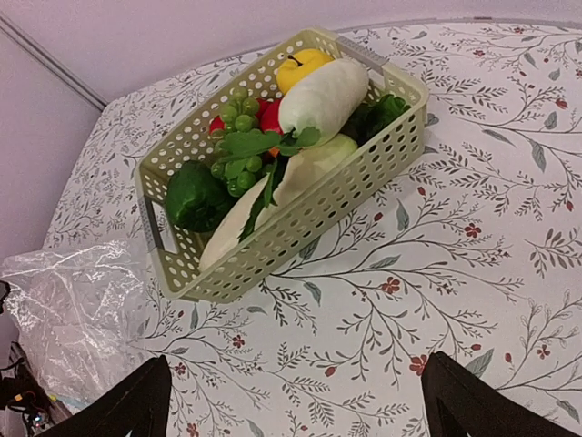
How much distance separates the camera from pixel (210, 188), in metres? 0.319m, roughly.
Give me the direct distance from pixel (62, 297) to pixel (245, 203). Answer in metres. Just about 0.468m.
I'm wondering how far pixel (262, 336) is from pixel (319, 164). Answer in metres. I get 0.175m.
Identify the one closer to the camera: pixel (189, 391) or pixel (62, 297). Pixel (189, 391) is nearer the lens.
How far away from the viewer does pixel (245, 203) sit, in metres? Around 0.280m.
